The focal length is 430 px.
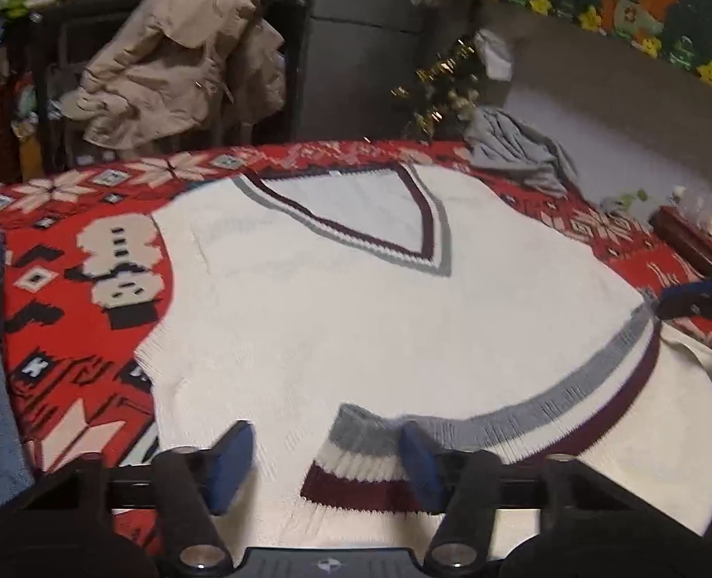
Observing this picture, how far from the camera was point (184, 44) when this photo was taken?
0.784 metres

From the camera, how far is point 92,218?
1.036 feet

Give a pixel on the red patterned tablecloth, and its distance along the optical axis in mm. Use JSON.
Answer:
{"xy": [60, 367], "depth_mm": 193}

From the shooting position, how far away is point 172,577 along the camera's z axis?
0.051 metres

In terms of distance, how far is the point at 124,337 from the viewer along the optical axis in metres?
0.220

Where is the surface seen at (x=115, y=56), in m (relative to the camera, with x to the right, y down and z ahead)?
(-0.590, -0.609, 0.846)

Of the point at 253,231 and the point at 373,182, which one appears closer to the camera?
the point at 253,231

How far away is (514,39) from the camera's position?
1229mm

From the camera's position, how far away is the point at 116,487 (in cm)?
7.6

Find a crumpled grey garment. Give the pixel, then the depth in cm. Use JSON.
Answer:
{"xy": [522, 154], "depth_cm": 58.9}

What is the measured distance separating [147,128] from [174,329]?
0.793m

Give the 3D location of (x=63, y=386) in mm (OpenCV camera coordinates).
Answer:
(-155, 48, 184)

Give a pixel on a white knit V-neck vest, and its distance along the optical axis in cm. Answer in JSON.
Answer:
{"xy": [360, 321], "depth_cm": 25.8}

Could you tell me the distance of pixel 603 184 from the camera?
1157 mm

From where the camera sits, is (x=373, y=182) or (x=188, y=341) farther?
(x=373, y=182)

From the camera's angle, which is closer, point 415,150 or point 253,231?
point 253,231

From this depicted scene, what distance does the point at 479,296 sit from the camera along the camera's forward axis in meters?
0.302

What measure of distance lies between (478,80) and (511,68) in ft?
0.530

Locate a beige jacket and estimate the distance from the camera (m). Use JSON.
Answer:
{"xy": [181, 61], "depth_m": 0.842}

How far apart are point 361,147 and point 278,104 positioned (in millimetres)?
753

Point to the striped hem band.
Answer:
(533, 407)

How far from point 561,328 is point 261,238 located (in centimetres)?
23.2
